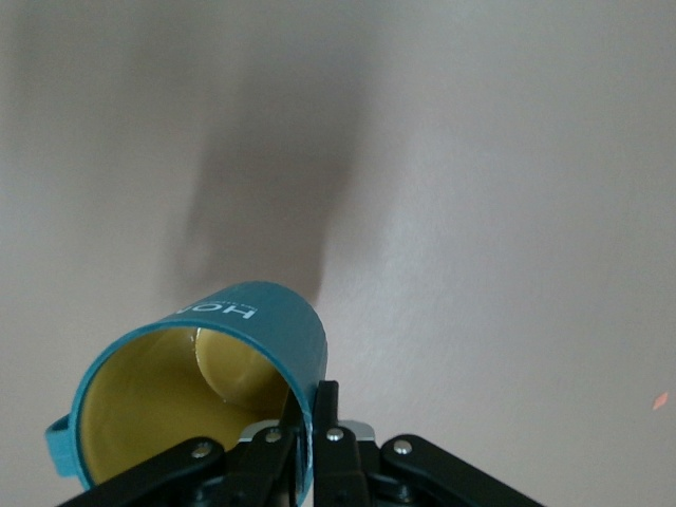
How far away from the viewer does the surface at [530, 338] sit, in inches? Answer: ~11.8 in.
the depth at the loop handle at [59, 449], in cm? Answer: ~14.5 cm.
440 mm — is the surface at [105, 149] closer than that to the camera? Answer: Yes.
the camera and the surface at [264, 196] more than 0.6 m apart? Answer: No.
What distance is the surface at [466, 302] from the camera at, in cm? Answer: ~29.7 cm.
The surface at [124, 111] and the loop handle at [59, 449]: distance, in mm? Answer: ~222 mm.
